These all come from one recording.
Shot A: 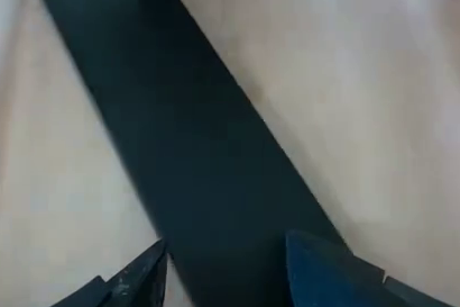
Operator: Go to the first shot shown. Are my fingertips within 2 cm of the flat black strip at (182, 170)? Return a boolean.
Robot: false
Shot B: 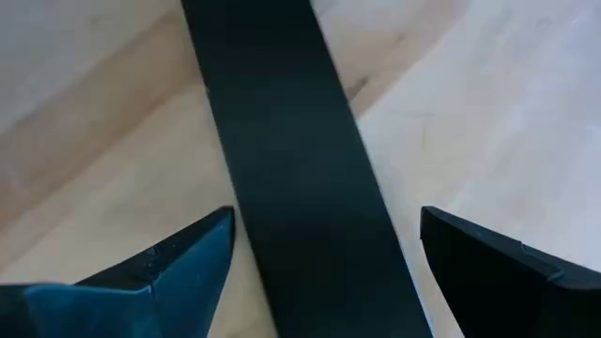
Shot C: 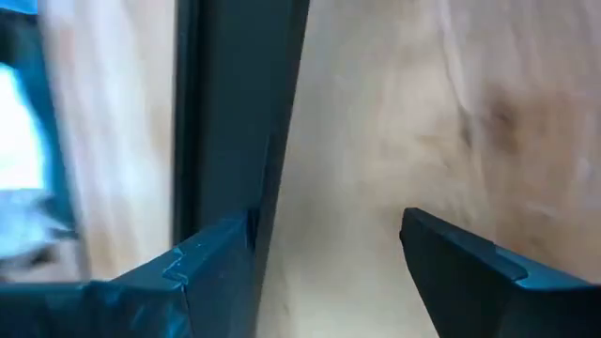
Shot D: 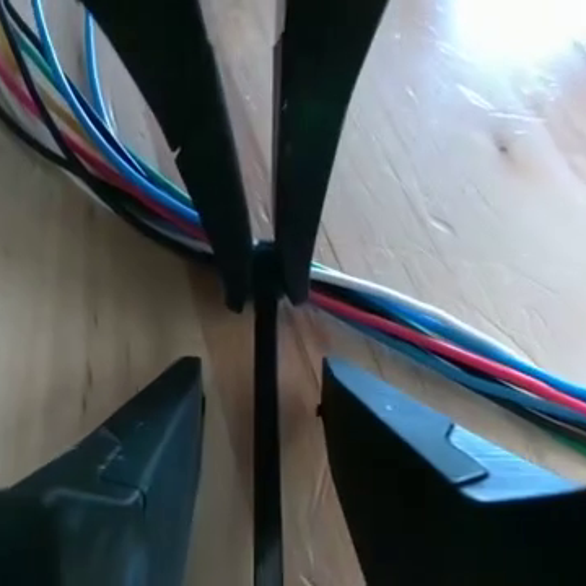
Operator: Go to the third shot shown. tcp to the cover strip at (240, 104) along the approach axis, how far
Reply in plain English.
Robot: 4.9 cm along the approach axis.
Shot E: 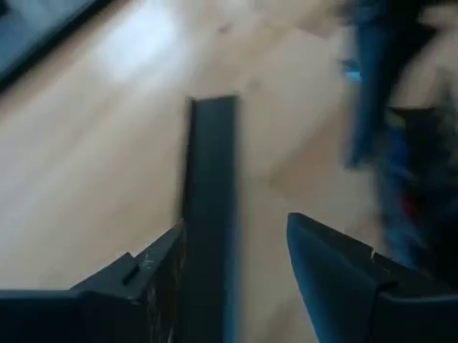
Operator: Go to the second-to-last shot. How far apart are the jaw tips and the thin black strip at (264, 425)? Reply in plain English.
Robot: Roughly 0.9 cm.
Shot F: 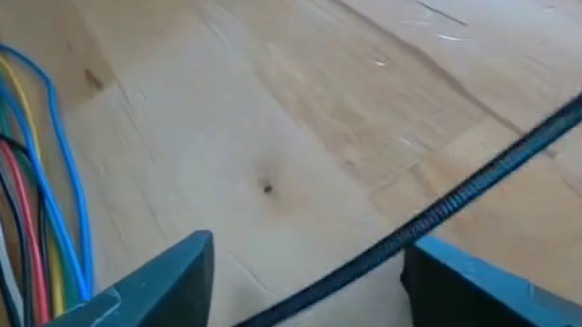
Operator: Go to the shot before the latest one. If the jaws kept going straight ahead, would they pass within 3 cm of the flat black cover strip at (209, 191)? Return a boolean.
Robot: false
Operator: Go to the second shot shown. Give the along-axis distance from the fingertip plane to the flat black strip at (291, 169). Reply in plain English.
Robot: Approx. 1.7 cm.
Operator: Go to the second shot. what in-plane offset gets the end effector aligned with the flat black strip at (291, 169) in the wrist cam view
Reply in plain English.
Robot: Adjust 1.4 cm left and 1.4 cm up.
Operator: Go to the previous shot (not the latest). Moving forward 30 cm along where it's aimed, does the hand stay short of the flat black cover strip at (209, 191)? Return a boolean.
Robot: false
